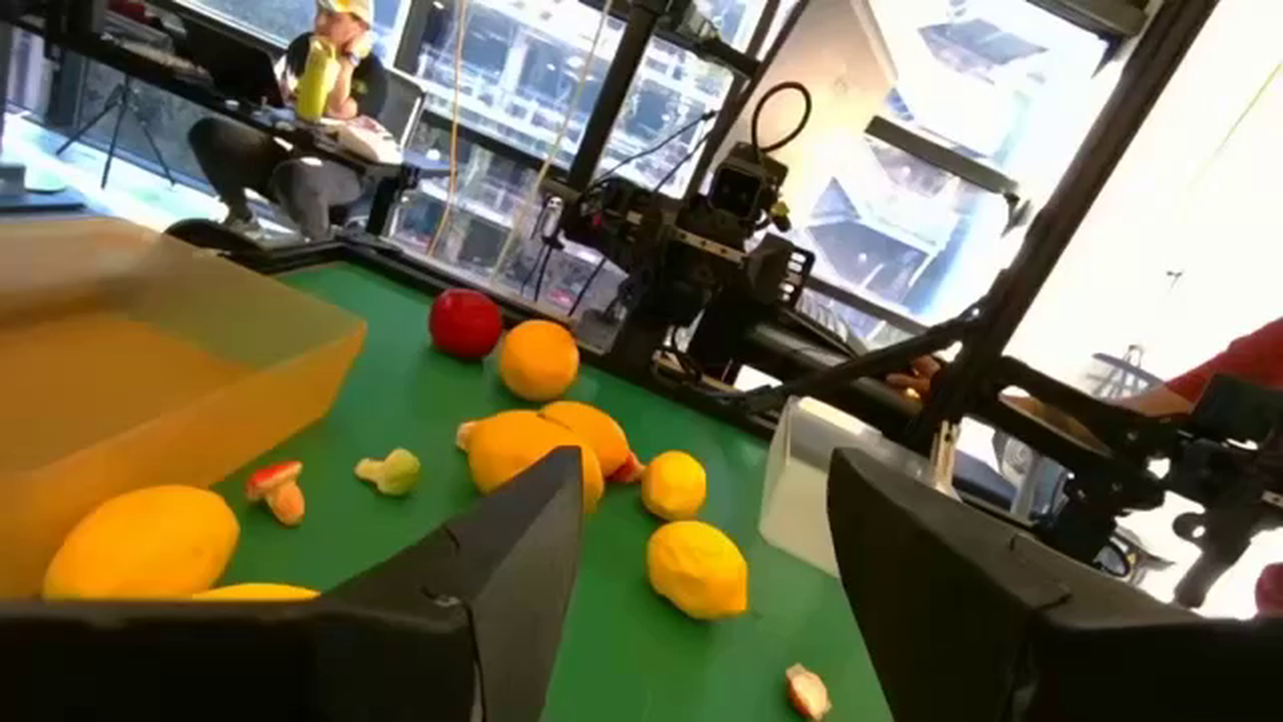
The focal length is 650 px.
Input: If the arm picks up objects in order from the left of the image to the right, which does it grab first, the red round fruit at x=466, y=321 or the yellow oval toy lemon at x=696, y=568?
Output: The red round fruit
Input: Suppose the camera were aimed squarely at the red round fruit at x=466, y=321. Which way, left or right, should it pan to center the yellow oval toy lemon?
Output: Right
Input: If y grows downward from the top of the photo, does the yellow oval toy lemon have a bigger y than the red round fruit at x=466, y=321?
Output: Yes
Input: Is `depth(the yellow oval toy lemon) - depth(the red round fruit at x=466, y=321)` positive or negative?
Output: Negative
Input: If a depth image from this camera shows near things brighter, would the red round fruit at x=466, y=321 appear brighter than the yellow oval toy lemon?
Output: No
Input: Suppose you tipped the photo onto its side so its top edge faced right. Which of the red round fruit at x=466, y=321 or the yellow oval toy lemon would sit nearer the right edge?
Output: The red round fruit
